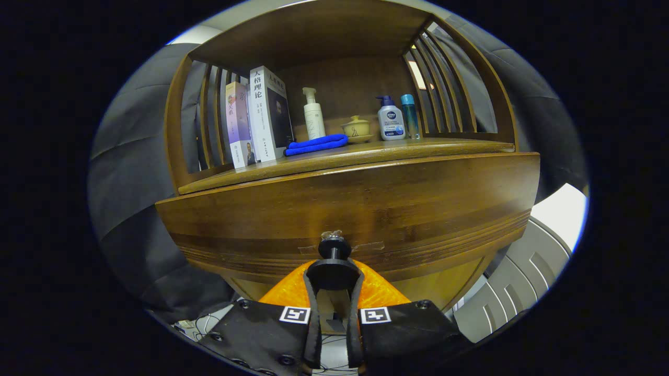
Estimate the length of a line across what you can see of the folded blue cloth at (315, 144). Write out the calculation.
Real size ≈ 13.7 cm
Opposite edges: (285, 150), (348, 138)
Size in the image = √((348 - 285)² + (150 - 138)²) = 64 px
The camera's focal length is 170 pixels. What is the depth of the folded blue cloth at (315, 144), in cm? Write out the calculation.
Depth = focal length × real size / size in the image = 170 × 13.7 / 64 = 36.4 cm
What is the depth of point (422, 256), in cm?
15.2
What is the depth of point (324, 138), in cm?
35.0
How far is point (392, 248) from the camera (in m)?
0.150
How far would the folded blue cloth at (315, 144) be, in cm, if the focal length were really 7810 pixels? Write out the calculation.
Depth = focal length × real size / size in the image = 7810 × 13.7 / 64 = 1671.8 cm
